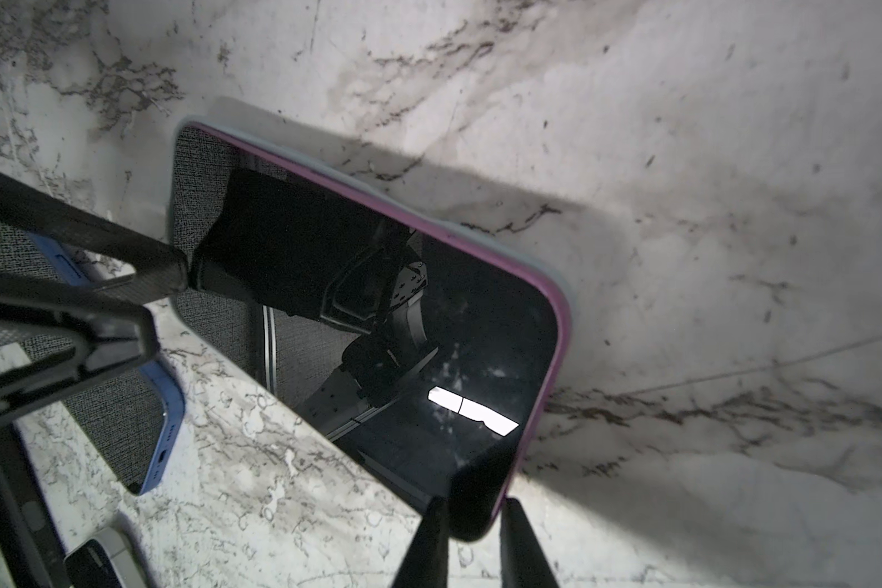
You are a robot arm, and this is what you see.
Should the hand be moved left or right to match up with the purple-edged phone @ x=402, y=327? Left
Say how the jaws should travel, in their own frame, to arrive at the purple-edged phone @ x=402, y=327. Left by 0.7 in, up by 1.5 in and forward by 1.0 in
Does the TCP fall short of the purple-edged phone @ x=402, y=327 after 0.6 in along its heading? Yes
